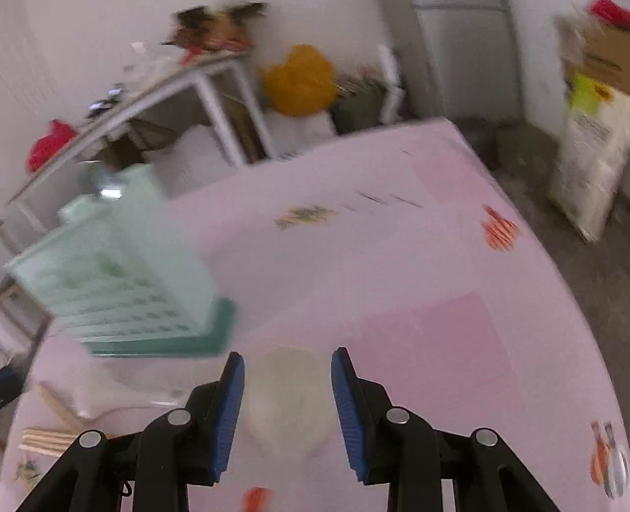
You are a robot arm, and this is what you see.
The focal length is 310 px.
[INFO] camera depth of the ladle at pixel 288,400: 0.179 m.
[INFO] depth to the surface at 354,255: 0.267 m.
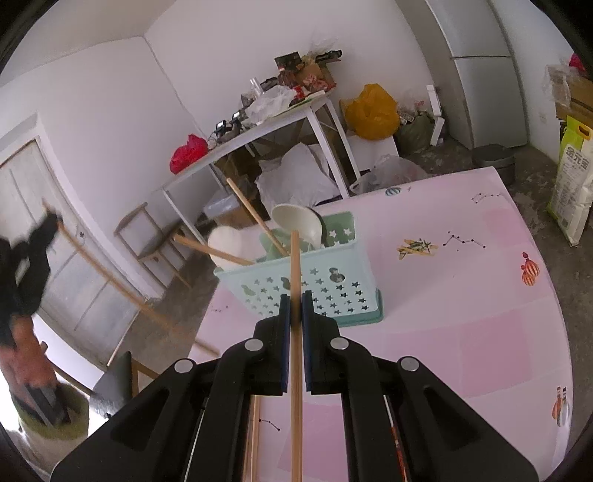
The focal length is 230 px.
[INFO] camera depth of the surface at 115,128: 1.391 m.
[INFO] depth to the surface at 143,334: 1.390 m.
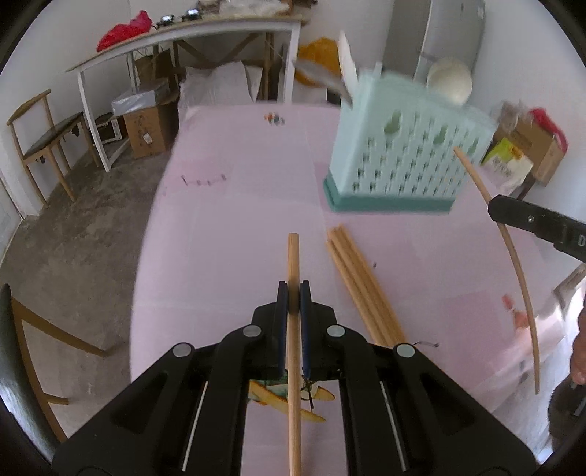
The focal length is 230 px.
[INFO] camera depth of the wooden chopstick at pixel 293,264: 0.134 m.
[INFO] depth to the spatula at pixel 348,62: 0.146 m.
